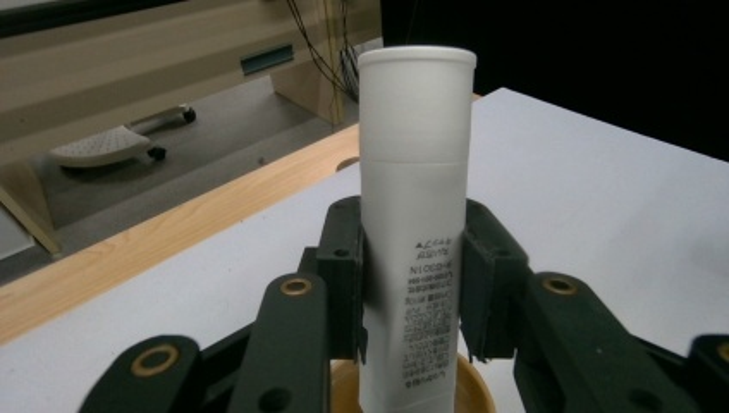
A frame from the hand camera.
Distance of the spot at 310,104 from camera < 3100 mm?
yes
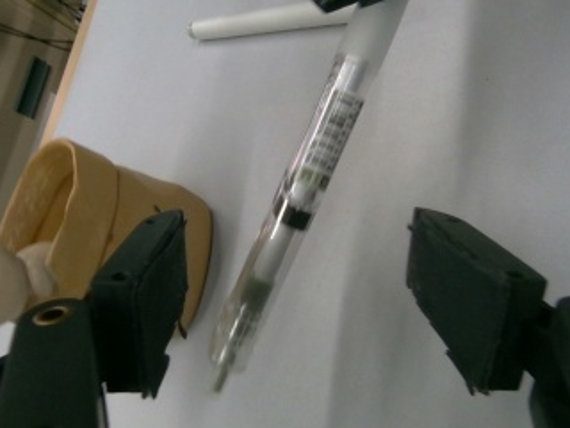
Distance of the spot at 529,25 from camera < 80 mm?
no
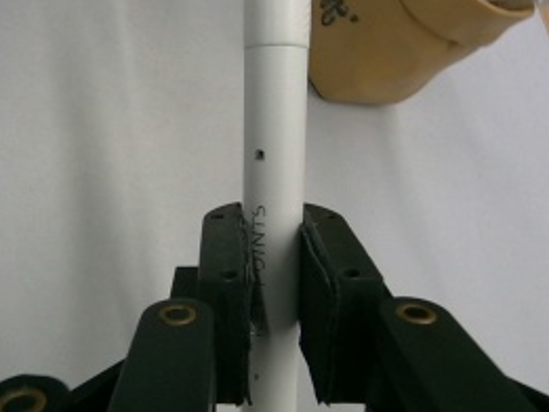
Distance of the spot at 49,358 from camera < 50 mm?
no
